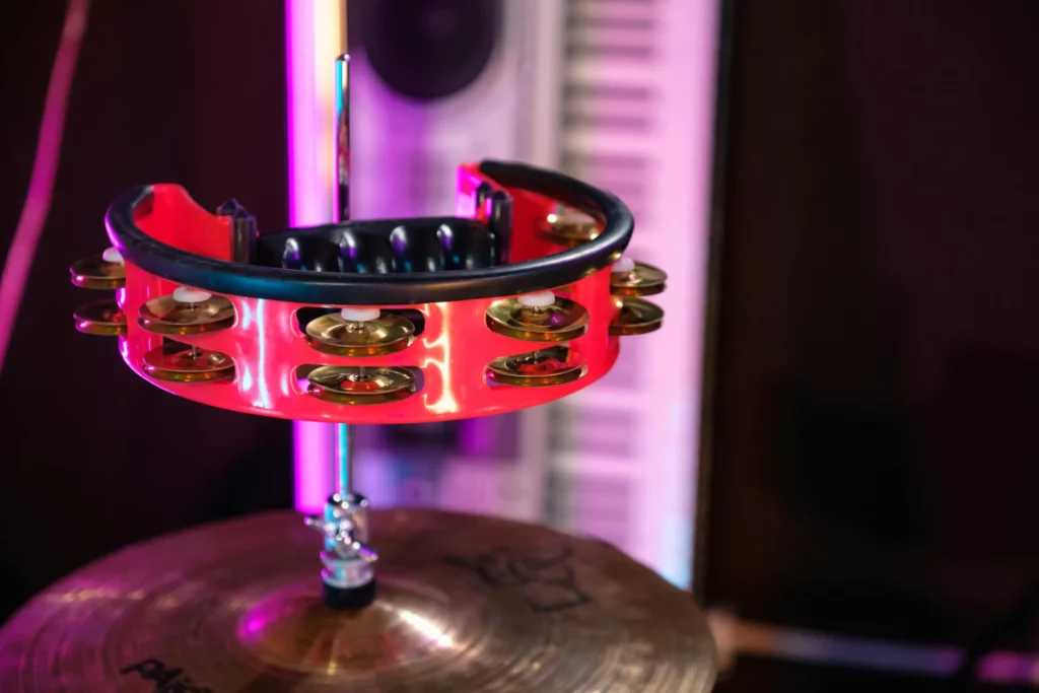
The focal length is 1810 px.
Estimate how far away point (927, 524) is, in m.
1.199
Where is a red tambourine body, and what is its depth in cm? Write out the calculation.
Position in the image: (429, 350)
Endpoints: (126, 317), (616, 338)
Span in the image = sqrt((616 - 126)^2 + (338 - 317)^2) = 490 px
Physical span ≈ 21.4 cm
Distance = focal length * physical span / span in the image = 1810 * 21.4 / 490 = 79.0 cm
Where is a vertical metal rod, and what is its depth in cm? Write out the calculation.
Position in the image: (343, 216)
Endpoints: (343, 57), (343, 496)
Span in the image = 496 - 57 = 439 px
Physical span ≈ 22.0 cm
Distance = focal length * physical span / span in the image = 1810 * 22.0 / 439 = 90.7 cm
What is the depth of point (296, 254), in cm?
85.8
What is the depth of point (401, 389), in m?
0.780
